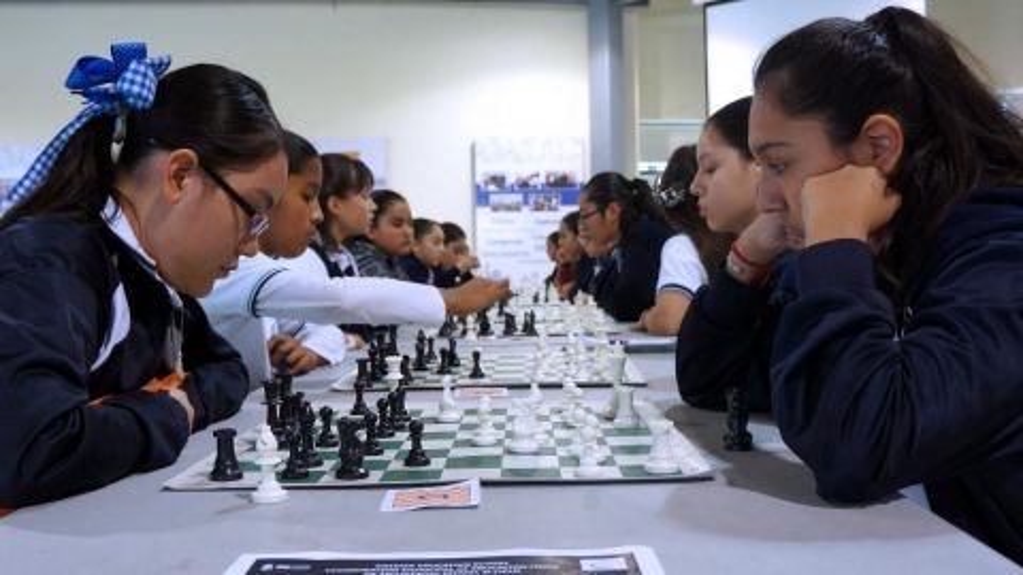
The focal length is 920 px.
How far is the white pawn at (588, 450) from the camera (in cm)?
121.4
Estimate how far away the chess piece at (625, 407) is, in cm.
154.4
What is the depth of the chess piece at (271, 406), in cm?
154.2
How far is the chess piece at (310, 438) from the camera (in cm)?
126.1
